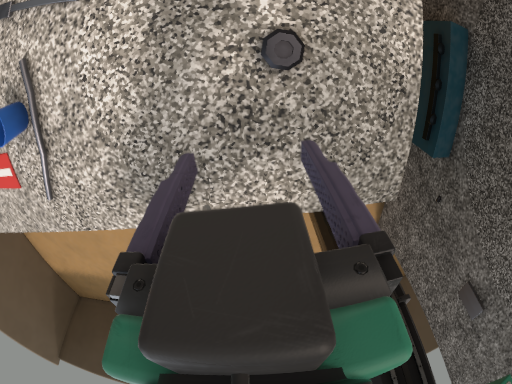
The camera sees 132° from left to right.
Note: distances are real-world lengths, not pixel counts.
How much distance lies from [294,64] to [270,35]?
4.2 cm

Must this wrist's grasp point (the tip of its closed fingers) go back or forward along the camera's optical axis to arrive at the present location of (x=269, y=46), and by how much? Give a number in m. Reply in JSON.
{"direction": "forward", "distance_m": 0.032}

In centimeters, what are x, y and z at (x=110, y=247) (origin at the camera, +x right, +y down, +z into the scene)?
(-122.6, 46.8, 155.1)

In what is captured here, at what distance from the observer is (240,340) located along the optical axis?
2.6 centimetres

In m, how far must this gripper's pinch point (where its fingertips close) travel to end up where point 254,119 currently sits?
0.110

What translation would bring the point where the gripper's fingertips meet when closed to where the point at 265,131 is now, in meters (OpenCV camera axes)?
(0.018, -0.047, 0.101)

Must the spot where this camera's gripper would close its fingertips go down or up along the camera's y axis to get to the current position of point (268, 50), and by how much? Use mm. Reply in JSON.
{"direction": "up", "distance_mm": 122}

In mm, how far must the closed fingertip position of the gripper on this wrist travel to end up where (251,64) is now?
126

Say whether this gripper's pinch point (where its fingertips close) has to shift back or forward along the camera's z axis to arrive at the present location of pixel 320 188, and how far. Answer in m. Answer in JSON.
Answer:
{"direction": "back", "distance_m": 0.047}

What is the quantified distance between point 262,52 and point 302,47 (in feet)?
0.144

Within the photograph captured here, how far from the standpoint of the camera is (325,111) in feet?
0.835

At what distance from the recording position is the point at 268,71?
0.738ft

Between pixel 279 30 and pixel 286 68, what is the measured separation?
4.4 cm

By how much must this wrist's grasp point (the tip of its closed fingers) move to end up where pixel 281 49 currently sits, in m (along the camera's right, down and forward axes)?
(0.034, -0.126, 0.037)

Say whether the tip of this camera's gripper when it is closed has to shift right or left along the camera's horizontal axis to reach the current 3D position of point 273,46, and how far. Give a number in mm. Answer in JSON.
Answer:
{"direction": "right", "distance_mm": 25}

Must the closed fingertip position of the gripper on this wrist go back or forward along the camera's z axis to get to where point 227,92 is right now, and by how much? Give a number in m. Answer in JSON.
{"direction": "forward", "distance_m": 0.071}

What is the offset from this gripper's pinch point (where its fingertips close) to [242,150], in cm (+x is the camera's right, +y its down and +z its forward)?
(-1.1, -2.6, 11.5)

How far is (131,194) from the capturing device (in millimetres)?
310

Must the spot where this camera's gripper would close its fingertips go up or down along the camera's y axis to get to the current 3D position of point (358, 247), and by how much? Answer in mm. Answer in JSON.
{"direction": "down", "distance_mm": 45}

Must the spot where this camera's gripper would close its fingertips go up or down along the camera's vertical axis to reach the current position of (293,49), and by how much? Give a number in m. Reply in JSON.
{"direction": "up", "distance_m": 0.124}
